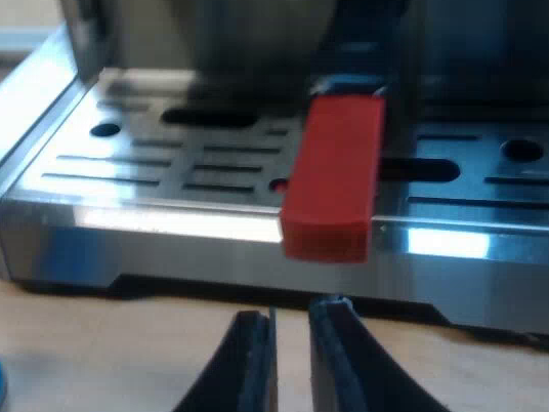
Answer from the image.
Input: What's the depth to the slotted drip tray near (146, 167) in inches?
Output: 12.8 inches
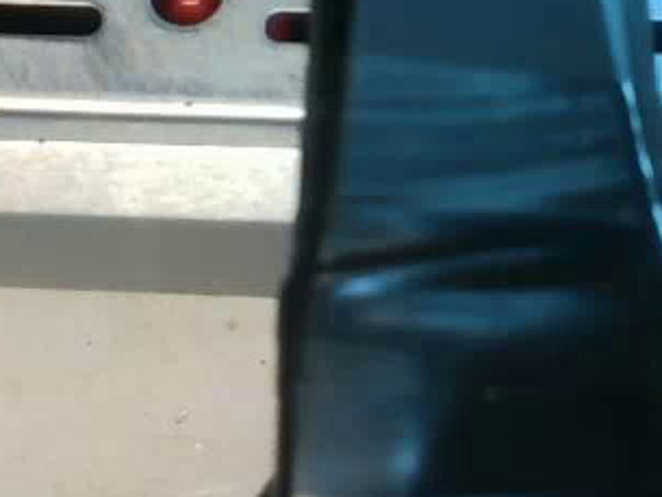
Input: What's the depth to point (18, 92) in inches?
Output: 7.8 inches
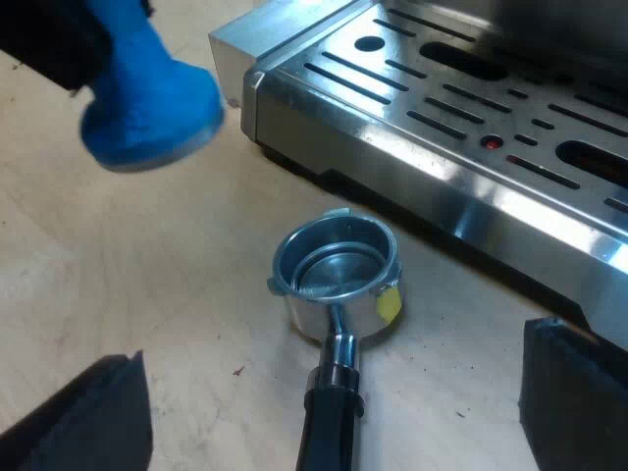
Input: What's the depth to point (483, 444) in inches?
Output: 10.0 inches
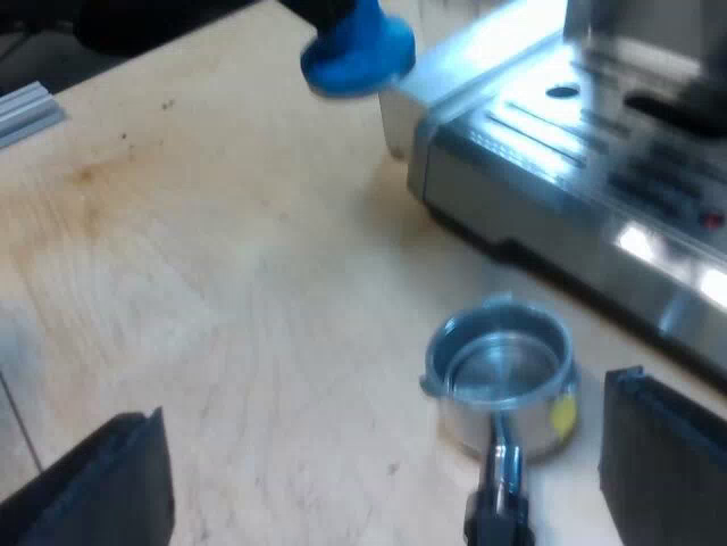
Input: What's the depth to the metal holder near (500, 370) in inches?
Output: 11.8 inches
